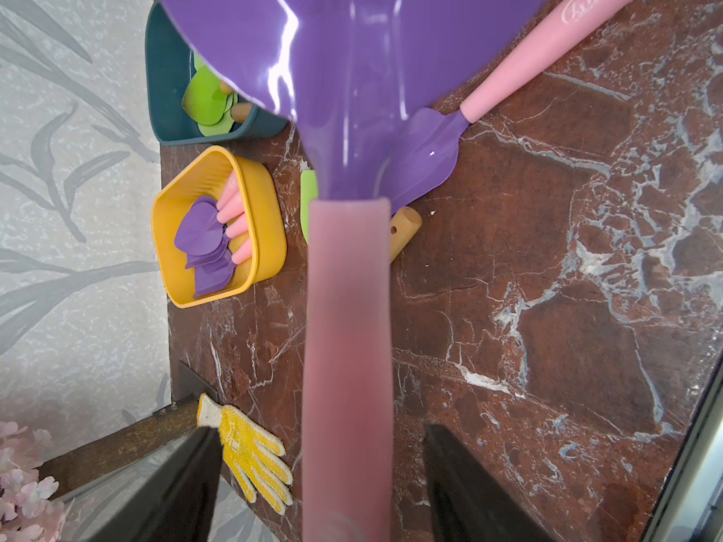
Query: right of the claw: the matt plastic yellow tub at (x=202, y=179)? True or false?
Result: false
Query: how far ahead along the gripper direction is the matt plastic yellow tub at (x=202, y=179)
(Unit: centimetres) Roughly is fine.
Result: 37 centimetres more.
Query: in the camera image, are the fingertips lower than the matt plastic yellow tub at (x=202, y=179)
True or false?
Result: True.
